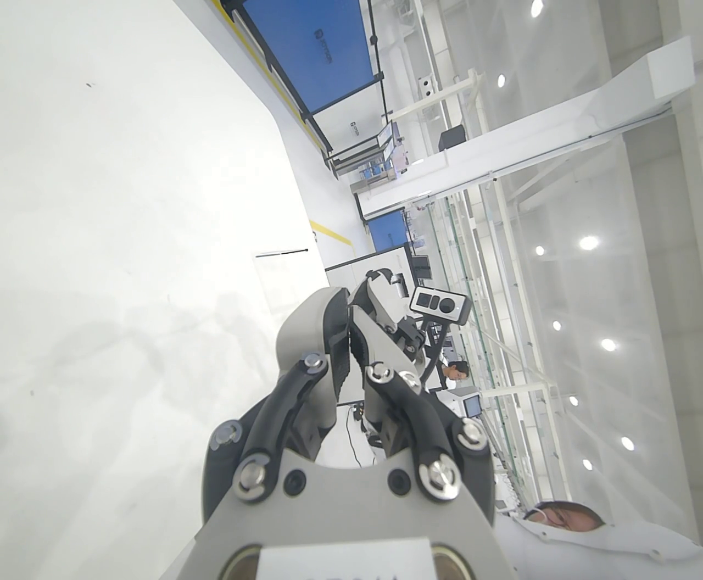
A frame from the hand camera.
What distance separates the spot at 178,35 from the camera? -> 29.4 cm
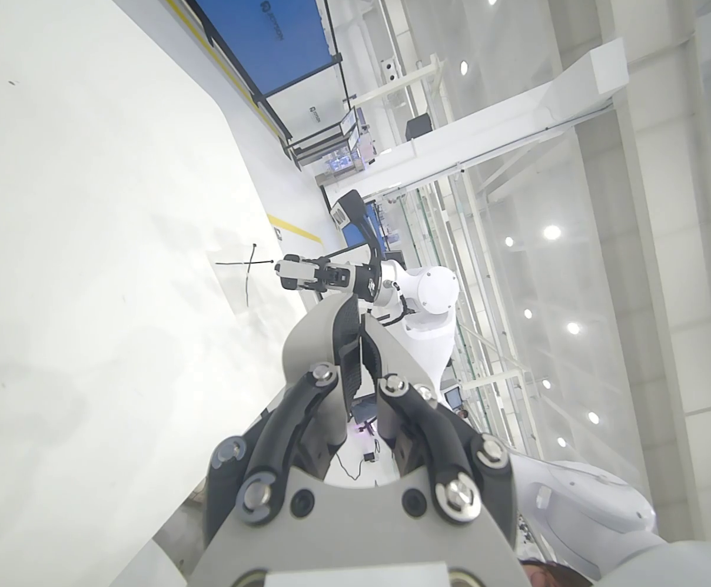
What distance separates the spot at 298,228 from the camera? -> 276.0 cm
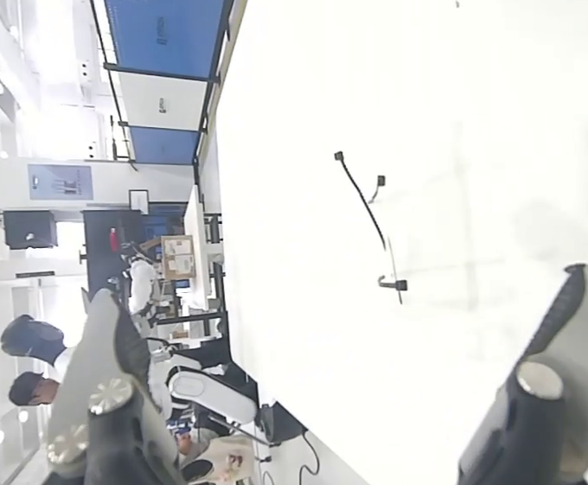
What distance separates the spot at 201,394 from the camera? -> 205.6 cm
